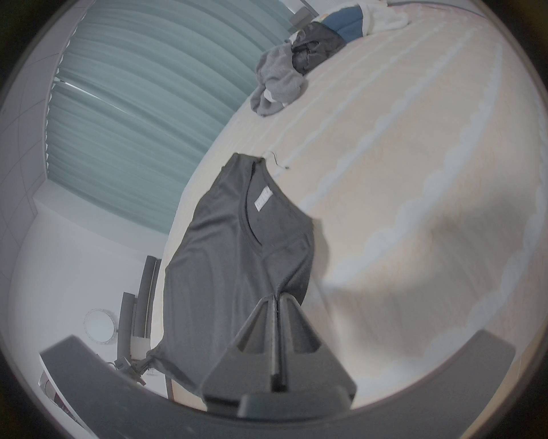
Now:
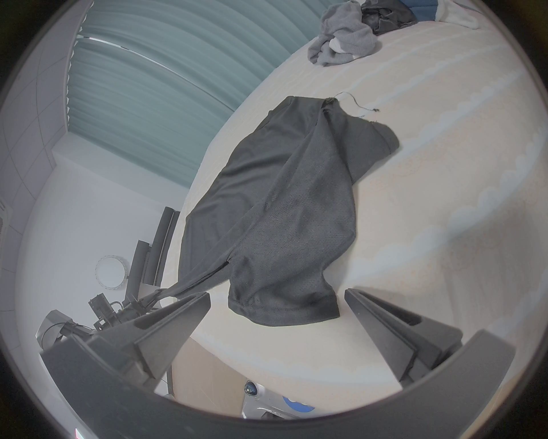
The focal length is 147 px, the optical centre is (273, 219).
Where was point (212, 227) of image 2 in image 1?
[185, 279]
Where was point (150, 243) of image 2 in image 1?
[135, 294]
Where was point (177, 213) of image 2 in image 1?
[159, 261]
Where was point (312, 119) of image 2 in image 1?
[247, 179]
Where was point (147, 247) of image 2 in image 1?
[133, 299]
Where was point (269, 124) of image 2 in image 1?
[220, 182]
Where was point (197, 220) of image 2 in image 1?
[174, 271]
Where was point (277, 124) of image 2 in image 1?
[225, 183]
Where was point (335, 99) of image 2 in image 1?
[262, 158]
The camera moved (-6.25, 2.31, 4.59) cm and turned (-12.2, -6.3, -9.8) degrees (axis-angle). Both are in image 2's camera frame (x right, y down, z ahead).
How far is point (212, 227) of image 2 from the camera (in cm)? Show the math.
Same point in image 1: (185, 279)
Lens distortion: too large to triangulate
Depth by eye ≈ 33.1 cm
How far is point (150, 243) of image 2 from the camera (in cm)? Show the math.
Same point in image 1: (135, 294)
Lens distortion: too large to triangulate
Depth by eye ≈ 177.6 cm
